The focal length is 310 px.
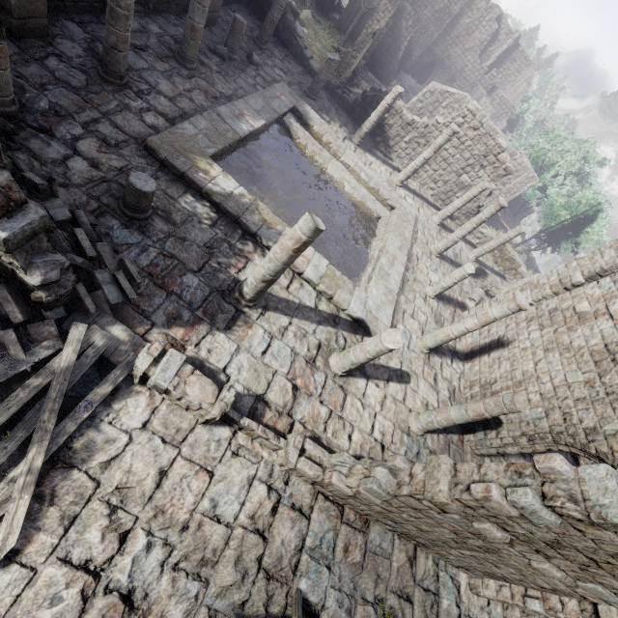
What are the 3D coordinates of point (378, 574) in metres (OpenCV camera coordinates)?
(1.61, 6.19, 7.21)

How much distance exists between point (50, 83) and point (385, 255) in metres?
11.9

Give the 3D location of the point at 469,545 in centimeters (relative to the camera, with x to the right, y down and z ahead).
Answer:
(349, 512, 670)

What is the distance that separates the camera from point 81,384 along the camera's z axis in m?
5.55

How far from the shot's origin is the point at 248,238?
374 inches

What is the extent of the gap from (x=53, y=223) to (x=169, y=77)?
7.96 meters

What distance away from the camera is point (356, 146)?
17.8 meters

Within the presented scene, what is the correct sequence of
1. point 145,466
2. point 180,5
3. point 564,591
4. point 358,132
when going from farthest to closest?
point 358,132
point 180,5
point 564,591
point 145,466

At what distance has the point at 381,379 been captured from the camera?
10.2 metres

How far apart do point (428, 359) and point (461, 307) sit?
5.34m

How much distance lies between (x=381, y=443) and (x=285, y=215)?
27.4ft

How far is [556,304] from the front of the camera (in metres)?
12.1

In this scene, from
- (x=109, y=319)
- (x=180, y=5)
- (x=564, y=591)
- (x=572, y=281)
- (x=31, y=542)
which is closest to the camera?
(x=31, y=542)

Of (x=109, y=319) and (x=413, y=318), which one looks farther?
(x=413, y=318)

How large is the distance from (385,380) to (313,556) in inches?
209

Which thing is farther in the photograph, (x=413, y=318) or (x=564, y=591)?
(x=413, y=318)

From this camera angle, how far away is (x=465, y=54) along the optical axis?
1531 inches

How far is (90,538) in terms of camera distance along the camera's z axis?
15.7 ft

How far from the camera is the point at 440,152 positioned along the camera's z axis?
1905 centimetres

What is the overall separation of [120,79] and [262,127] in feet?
16.1

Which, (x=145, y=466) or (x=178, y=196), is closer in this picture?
(x=145, y=466)

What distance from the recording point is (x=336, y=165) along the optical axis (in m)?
15.9

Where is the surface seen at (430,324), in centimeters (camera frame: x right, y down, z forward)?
(537, 71, 1368)
